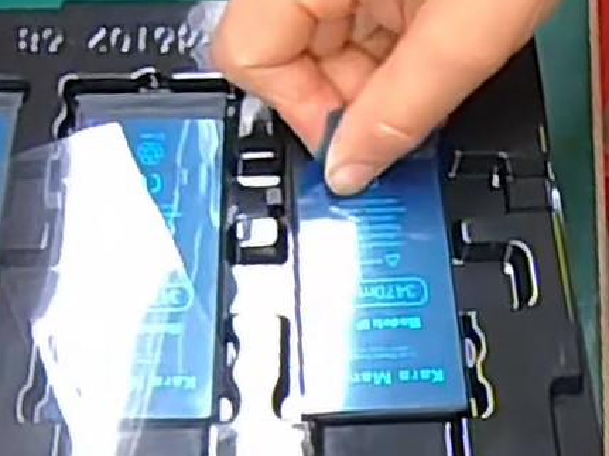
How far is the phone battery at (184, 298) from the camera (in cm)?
28.5
